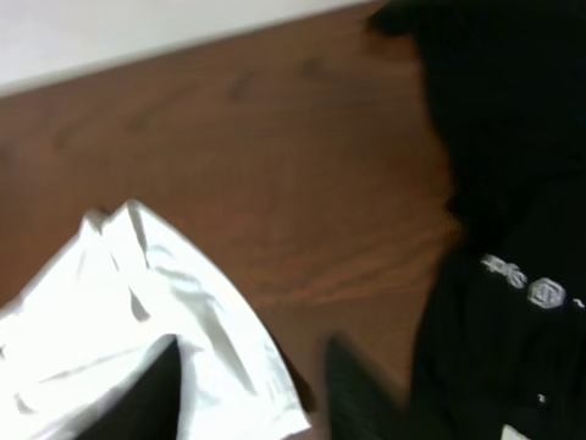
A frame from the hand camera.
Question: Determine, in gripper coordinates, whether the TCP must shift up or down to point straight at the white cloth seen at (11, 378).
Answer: down

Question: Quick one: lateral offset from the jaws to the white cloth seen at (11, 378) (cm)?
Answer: left by 26.2 centimeters

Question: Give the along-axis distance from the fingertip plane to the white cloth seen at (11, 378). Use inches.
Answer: approx. 9.6 inches

